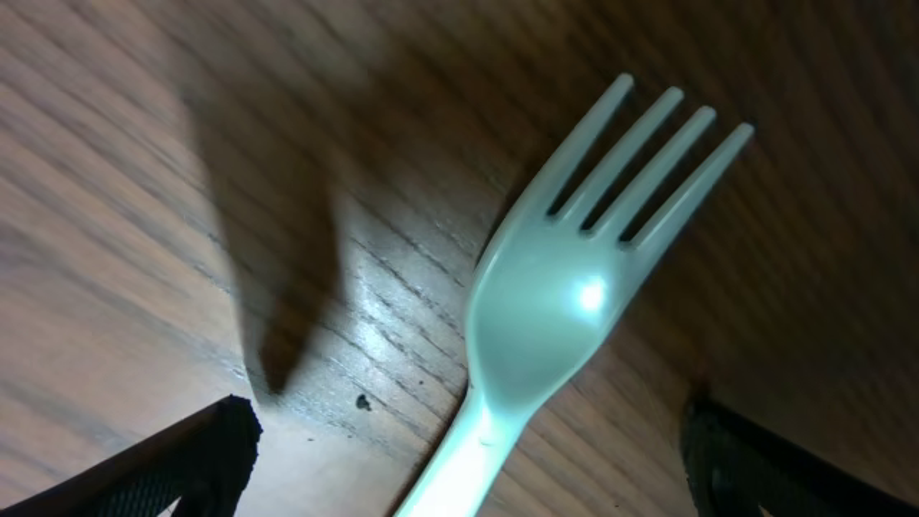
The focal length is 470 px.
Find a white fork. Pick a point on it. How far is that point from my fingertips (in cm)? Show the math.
Where the fingertips would meet: pixel (458, 424), depth: about 9.5 cm
White fork: pixel (560, 275), depth: about 7.6 cm
Ahead = object depth - fingertip depth = 7.6 - 9.5 = -1.9 cm
Right of the fingertips: about 1.7 cm
Down from the fingertips: about -3.1 cm
Distance = sqrt(ahead^2 + right^2 + down^2) = sqrt((-1.9)^2 + 1.7^2 + (-3.1)^2) = 4.0 cm
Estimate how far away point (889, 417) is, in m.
0.092
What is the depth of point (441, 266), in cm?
8.2
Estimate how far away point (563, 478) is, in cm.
10.7
